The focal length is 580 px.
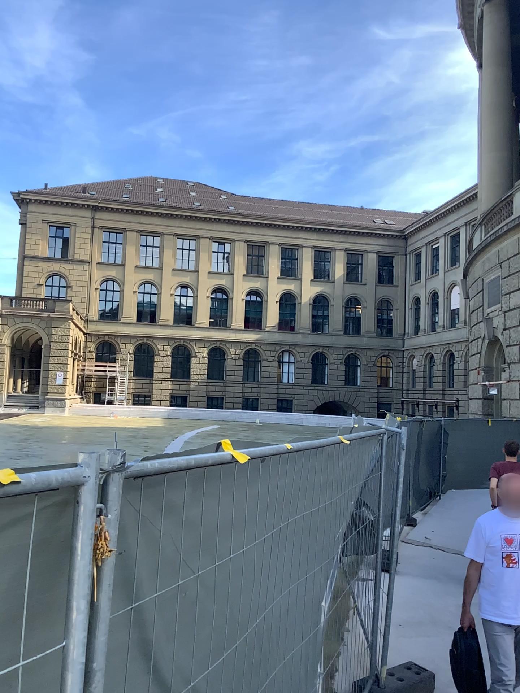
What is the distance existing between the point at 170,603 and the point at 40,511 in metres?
0.92

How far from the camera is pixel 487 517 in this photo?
145 inches

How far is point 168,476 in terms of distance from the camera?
1.53 metres

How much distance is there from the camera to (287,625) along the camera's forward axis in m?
2.90

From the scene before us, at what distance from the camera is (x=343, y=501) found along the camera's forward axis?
3.22 m

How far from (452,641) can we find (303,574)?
170cm

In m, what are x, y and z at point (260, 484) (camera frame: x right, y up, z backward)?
(0.00, -0.56, -2.21)

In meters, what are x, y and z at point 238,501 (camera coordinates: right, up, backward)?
(-0.07, -0.59, -2.09)

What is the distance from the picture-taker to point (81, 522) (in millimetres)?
1119

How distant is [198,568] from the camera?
1.89 meters

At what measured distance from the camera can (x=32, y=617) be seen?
1.22m

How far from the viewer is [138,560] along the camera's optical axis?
145cm

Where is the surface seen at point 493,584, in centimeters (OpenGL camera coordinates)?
(148, -155, -364)

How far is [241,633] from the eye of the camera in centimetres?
228
